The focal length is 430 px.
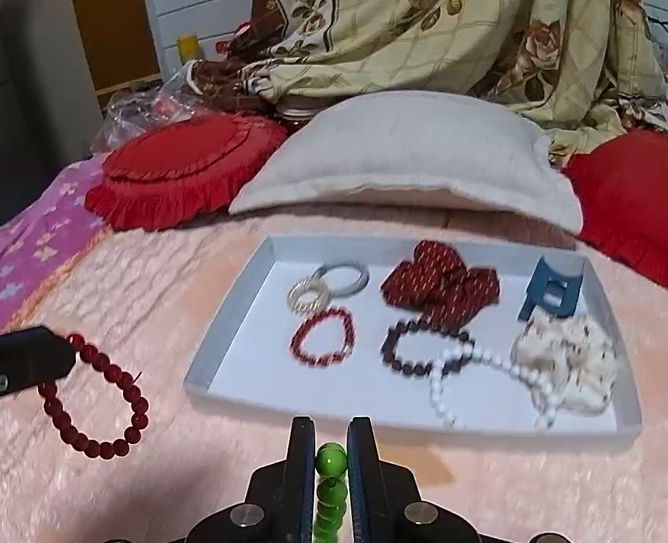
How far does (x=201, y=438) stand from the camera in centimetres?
28.9

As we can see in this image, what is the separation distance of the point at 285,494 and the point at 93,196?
78.2 cm

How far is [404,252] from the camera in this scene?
42.7cm

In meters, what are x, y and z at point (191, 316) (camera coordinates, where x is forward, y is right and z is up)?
(0.406, -0.141, -0.043)

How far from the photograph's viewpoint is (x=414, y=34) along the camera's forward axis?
85.3 centimetres

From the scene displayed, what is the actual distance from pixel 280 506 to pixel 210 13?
1379mm

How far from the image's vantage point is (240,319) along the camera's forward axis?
39.0 cm

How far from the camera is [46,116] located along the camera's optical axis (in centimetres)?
147.1

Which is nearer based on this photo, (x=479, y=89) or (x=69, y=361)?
(x=69, y=361)

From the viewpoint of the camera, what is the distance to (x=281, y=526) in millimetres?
74

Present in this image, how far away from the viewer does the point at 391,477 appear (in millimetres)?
89

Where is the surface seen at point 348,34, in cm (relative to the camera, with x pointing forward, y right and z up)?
(91.4, 3.9, 57.1)

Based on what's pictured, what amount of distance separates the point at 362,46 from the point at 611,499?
97.8 centimetres

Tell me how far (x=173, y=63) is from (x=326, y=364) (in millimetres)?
1287

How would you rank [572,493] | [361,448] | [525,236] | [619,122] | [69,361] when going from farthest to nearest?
[619,122]
[525,236]
[572,493]
[69,361]
[361,448]

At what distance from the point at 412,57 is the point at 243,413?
832 mm

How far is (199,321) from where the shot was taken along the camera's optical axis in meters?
0.398

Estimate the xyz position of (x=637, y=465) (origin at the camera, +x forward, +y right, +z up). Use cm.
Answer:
(22.5, 22.1, -13.0)

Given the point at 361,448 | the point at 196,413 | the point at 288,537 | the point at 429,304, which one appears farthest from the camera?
the point at 429,304

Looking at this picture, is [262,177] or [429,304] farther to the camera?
[262,177]

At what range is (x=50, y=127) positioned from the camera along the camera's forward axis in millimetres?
1500

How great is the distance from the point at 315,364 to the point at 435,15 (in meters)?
0.847

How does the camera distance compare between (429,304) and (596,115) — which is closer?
(429,304)
